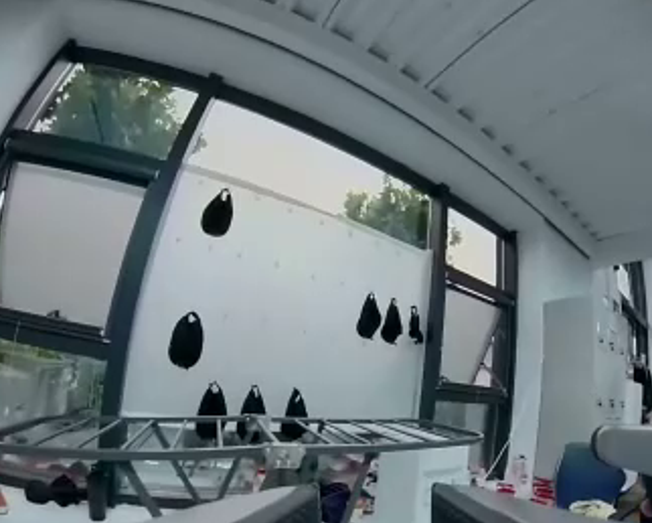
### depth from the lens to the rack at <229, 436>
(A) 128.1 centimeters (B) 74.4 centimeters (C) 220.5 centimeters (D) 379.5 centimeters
A

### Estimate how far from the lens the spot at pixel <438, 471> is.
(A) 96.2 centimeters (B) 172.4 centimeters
A

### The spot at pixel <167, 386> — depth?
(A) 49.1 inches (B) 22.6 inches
A

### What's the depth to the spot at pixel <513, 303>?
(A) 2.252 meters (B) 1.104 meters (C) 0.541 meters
A

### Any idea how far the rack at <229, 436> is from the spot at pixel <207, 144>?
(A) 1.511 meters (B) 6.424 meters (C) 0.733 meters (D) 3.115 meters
A

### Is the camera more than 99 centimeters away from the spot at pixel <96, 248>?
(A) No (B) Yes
B

